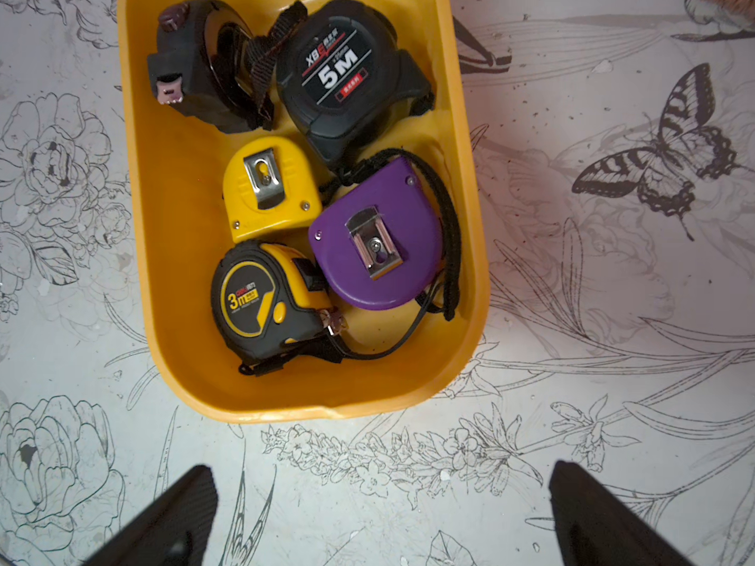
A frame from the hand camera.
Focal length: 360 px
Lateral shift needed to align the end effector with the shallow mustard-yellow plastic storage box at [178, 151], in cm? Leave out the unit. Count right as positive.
-11.8
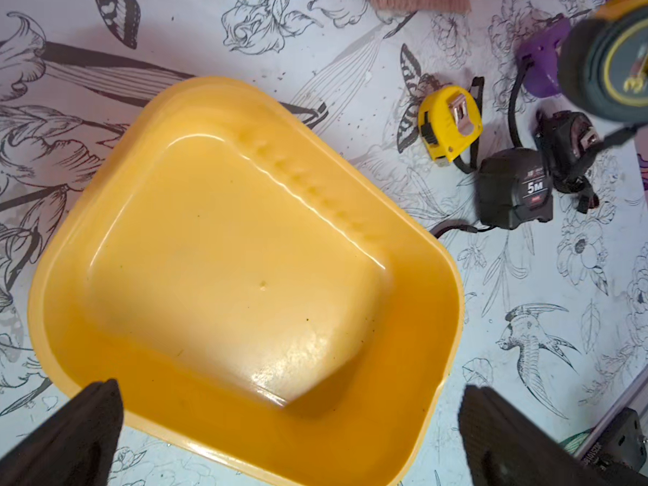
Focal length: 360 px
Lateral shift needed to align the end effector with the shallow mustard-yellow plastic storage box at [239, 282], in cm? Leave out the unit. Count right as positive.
-3.9
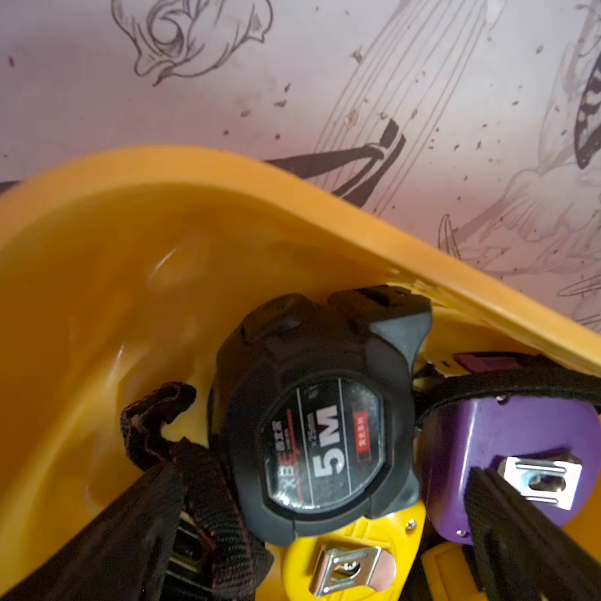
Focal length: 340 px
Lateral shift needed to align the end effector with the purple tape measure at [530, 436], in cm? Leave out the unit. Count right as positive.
+7.2
